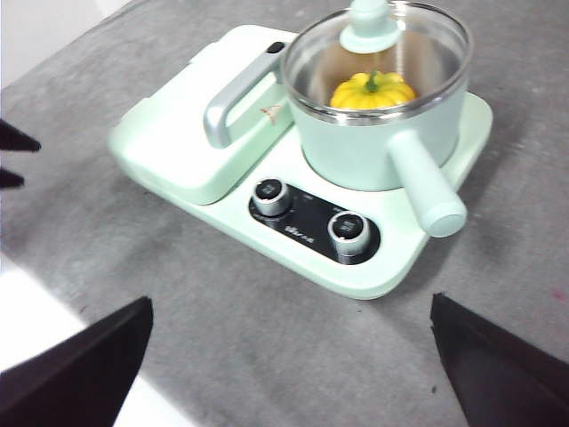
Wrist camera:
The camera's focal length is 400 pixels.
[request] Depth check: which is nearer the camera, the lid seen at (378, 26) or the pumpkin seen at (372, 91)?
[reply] lid
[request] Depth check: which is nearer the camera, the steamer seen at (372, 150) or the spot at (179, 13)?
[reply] steamer seen at (372, 150)
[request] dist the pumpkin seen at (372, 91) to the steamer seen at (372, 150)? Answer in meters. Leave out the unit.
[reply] 0.082
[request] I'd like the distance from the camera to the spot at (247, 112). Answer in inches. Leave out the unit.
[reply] 16.1
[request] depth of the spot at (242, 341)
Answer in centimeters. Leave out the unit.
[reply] 36.5
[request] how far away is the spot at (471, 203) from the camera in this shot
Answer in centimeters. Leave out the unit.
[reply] 40.7
